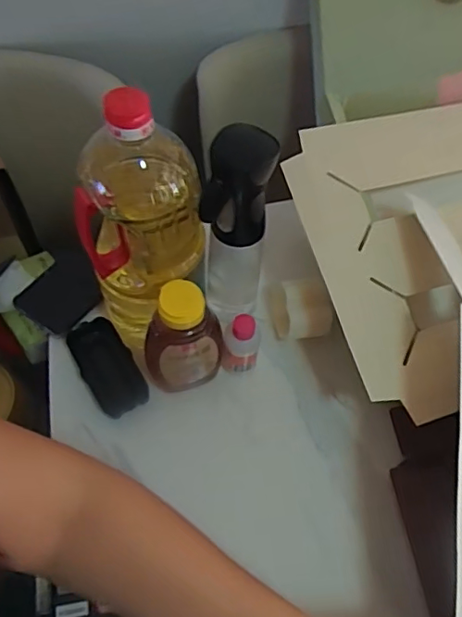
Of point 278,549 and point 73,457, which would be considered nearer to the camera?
point 73,457

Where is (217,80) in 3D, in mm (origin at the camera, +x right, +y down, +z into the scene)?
(-19, -313, 757)

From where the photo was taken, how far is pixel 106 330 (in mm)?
607

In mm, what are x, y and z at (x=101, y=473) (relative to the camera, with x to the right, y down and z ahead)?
(-93, 119, 392)

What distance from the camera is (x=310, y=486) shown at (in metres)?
0.544

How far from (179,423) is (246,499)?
10.4cm

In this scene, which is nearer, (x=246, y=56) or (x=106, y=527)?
(x=106, y=527)

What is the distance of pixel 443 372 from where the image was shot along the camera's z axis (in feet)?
1.704

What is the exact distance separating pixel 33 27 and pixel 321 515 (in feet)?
2.195

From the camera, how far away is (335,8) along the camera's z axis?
0.746 metres

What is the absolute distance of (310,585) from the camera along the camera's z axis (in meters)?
0.490

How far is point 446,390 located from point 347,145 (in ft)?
0.889

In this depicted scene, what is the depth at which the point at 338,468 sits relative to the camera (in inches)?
21.76

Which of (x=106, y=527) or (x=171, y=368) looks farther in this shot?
(x=171, y=368)

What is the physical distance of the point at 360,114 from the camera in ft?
2.004

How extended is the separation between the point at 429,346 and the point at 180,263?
0.253 m

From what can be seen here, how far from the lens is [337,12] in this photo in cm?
75.2

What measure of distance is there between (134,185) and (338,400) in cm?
30.8

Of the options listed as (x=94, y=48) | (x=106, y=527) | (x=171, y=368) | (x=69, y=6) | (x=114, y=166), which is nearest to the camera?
(x=106, y=527)

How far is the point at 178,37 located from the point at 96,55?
0.122 m

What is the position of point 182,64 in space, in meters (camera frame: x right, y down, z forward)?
(-0.069, -0.353, 0.801)

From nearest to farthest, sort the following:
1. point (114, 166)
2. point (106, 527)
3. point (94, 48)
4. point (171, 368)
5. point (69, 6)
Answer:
1. point (106, 527)
2. point (114, 166)
3. point (171, 368)
4. point (69, 6)
5. point (94, 48)

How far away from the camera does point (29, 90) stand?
2.439 feet
